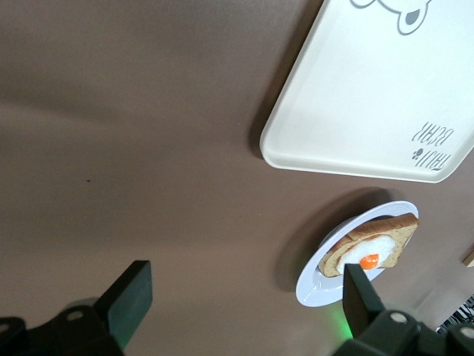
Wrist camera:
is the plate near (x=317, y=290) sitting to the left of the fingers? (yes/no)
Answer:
no
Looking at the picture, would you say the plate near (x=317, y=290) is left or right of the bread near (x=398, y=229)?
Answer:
left
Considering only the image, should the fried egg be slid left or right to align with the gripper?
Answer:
left
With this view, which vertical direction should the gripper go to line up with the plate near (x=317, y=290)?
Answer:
down
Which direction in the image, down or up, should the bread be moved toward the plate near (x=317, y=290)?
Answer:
down
